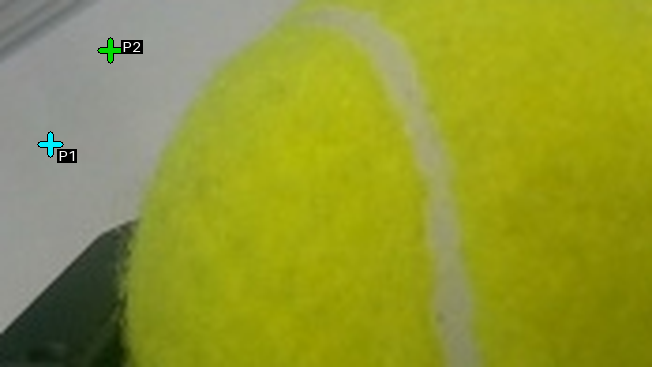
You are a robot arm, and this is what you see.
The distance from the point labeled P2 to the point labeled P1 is 3.2cm.
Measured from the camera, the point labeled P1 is 23.2cm away.
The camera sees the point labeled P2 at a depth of 24.3cm.
